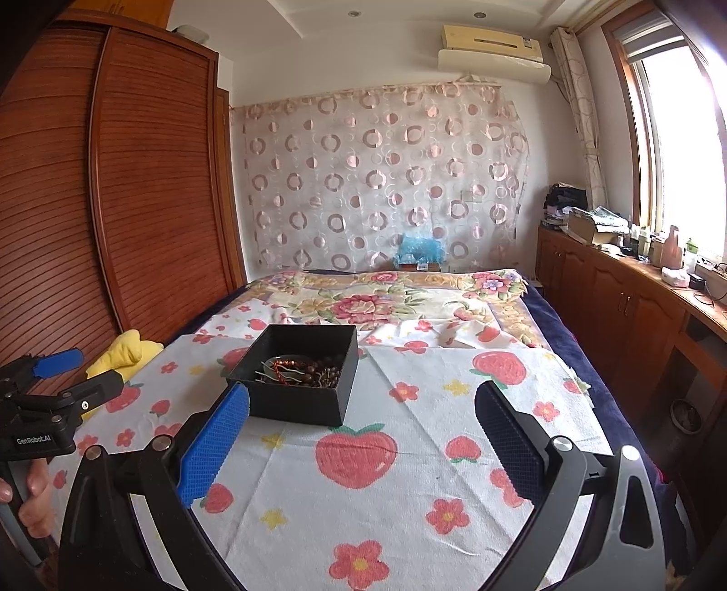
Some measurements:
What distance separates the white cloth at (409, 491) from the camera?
0.20 metres.
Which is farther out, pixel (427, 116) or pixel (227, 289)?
Pixel (427, 116).
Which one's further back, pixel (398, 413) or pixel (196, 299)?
Pixel (196, 299).
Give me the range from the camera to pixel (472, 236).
1.96 metres.
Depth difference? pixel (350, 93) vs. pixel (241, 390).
1.57 metres.
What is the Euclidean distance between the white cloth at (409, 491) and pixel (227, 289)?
1.41 metres.
